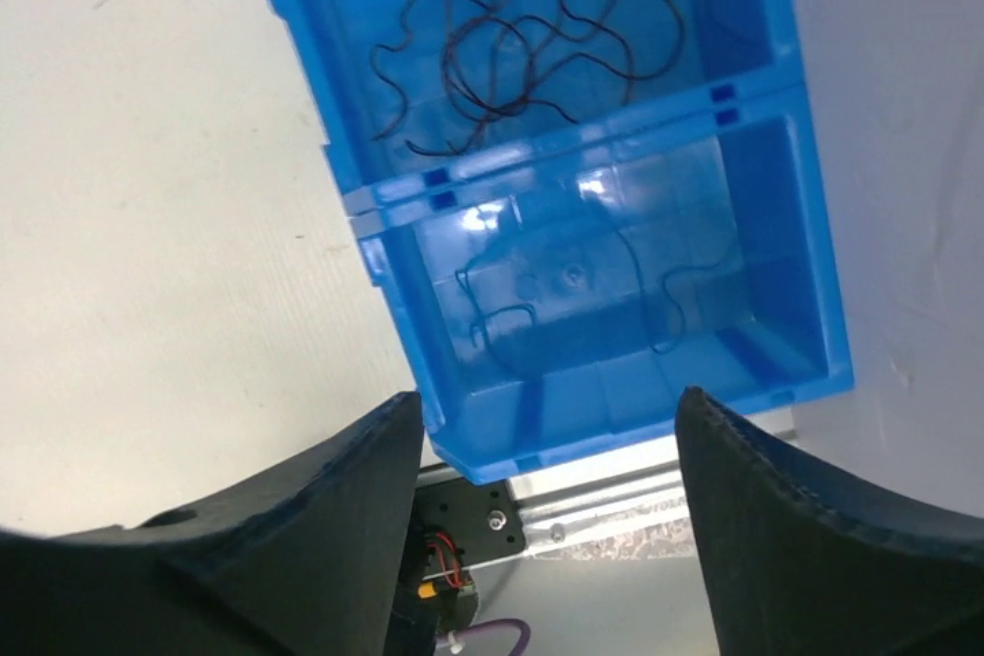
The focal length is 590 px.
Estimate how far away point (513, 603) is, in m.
0.473
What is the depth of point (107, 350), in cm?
41.5
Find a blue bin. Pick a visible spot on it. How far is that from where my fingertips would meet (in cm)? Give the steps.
Where the fingertips would meet: at (544, 398), depth ≈ 14.9 cm
Blue bin: at (599, 254), depth ≈ 39.5 cm
Forward = object depth - fingertip depth = 39.5 - 14.9 = 24.6 cm
Right of the fingertips ≈ 3.4 cm
Down from the fingertips ≈ -6.6 cm
Distance = √(forward² + right² + down²) = √(24.6² + 3.4² + (-6.6)²) = 25.7 cm
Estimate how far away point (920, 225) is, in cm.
20.5
